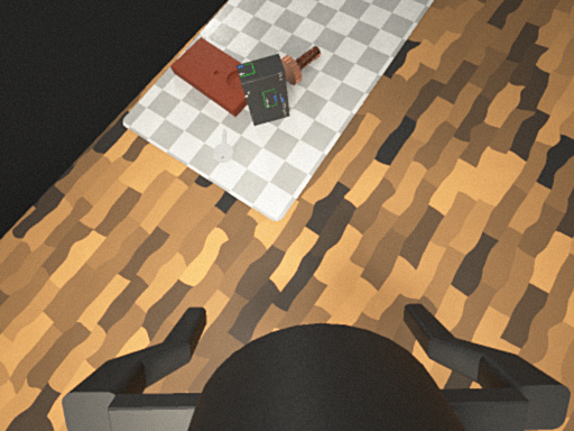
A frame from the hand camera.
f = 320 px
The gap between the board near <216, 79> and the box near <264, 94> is 0.3 inches.
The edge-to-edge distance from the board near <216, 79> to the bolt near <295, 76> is 1.1 inches.
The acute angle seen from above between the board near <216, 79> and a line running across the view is 40 degrees.
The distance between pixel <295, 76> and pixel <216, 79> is 4.4 inches.
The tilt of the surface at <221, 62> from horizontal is 0 degrees.
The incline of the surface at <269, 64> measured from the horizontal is 0 degrees.
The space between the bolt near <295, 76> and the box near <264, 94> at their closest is 0.9 inches.
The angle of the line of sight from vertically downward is 17 degrees.
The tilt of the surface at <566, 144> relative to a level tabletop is 0 degrees.
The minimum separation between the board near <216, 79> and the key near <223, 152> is 0.9 inches.
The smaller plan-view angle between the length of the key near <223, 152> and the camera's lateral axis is 90 degrees.
